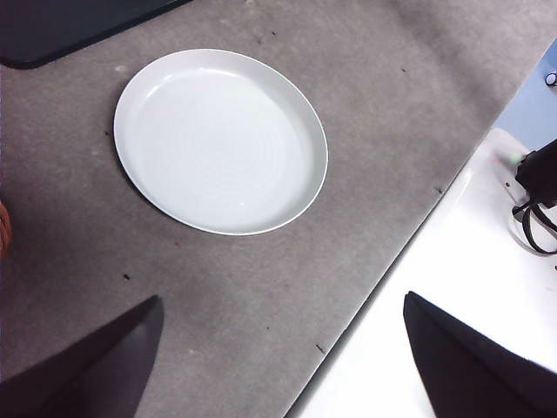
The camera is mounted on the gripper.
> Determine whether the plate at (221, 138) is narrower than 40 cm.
Yes
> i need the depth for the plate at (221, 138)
359 mm, roughly.
